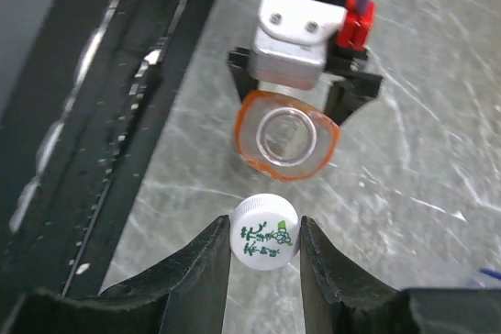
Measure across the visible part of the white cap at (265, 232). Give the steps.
True size ≈ 3.2 cm
Opposite edges: (265, 194), (265, 270)
Size in pixels = 270 − 194 = 76 px
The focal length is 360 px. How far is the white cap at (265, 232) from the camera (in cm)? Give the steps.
Distance = focal length × true size / size in pixels = 360 × 3.2 / 76 = 15.2 cm
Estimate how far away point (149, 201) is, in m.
0.403
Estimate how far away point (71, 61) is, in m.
0.384
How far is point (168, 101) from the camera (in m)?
0.417
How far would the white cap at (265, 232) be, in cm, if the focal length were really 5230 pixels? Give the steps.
Distance = focal length × true size / size in pixels = 5230 × 3.2 / 76 = 220.2 cm
